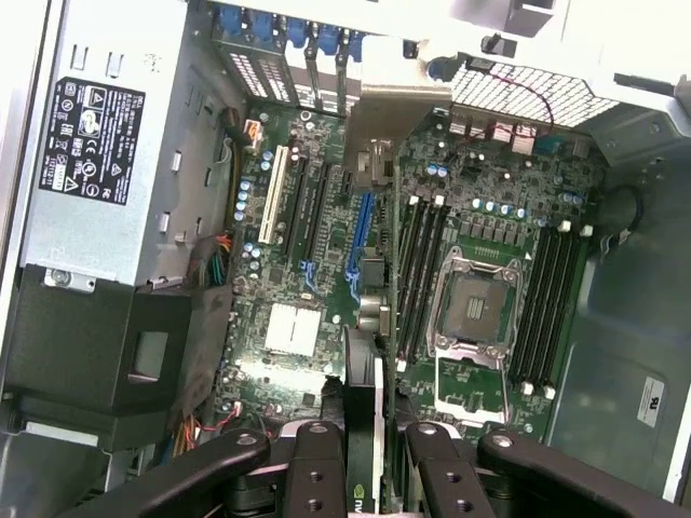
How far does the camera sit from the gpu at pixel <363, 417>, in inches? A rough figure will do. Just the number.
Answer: 5
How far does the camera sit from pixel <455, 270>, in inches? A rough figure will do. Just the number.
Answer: 15
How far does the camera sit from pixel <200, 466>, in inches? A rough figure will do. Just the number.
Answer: 3
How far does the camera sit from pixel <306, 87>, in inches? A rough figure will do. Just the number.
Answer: 13
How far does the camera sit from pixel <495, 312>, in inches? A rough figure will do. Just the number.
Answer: 15
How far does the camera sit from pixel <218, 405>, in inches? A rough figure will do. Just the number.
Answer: 15
